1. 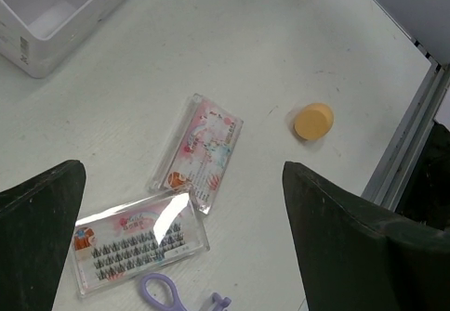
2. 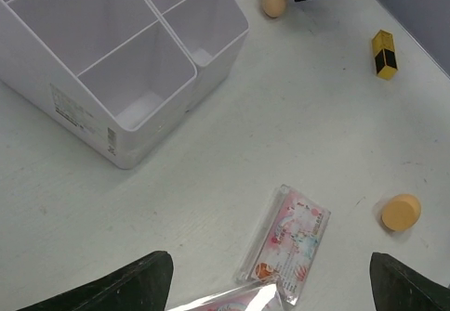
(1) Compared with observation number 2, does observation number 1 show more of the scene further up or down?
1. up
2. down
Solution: 2.
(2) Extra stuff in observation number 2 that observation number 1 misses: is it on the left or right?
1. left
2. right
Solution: 1.
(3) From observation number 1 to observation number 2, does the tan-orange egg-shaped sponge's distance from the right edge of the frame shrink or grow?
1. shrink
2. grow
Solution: 1.
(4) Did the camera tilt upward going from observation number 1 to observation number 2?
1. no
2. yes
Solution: 2.
